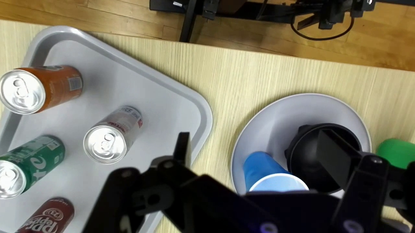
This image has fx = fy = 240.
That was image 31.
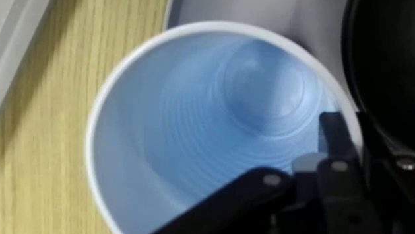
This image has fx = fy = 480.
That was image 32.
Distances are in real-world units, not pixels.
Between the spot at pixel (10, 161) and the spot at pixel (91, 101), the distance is 6.3 cm.
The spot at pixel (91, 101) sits 28.3 cm from the camera.
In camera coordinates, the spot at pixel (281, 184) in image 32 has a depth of 11.7 cm.
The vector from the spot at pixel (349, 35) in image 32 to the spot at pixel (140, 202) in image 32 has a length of 10.7 cm.
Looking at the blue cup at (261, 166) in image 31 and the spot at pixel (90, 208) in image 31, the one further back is the spot at pixel (90, 208) in image 31.
